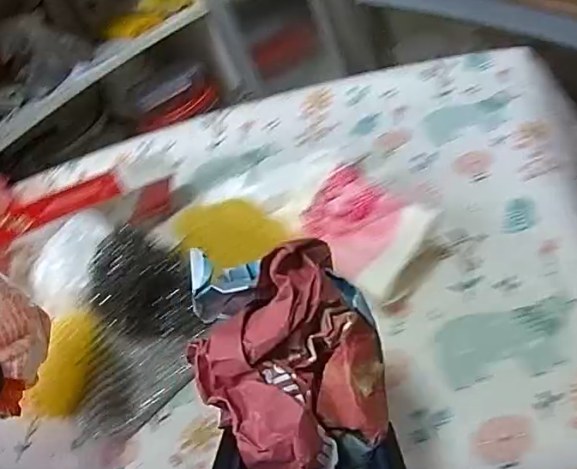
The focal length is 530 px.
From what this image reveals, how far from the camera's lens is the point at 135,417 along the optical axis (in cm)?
24.2

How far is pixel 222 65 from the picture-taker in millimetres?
1129

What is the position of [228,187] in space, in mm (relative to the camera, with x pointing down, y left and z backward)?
(-31, 39, -338)

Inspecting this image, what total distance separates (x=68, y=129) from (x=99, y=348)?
1220mm

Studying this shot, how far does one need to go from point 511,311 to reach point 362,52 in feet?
1.73

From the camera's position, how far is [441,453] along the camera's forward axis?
0.18 m

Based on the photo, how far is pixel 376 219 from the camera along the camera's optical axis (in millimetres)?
256

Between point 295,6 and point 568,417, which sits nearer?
point 568,417

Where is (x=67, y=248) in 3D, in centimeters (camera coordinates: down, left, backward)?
(0.5, 12.8, -28.6)

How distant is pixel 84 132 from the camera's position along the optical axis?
1309 mm

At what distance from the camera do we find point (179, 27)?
102.1cm

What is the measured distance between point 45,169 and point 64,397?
124.5cm

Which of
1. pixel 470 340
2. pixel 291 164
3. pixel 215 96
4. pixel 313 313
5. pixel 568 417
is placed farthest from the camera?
pixel 215 96

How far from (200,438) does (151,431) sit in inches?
1.16

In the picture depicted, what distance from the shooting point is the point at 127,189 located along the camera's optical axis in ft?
1.06

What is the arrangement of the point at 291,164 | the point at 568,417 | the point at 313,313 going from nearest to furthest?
the point at 313,313, the point at 568,417, the point at 291,164

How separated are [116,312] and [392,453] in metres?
0.18

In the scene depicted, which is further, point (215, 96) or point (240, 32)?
point (215, 96)

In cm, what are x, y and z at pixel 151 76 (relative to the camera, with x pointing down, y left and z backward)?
(-38.7, 32.9, -120.9)

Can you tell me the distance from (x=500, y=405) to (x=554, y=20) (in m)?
0.35

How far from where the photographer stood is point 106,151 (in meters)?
0.46

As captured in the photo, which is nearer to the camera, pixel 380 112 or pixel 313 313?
pixel 313 313

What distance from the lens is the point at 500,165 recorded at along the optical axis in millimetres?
285
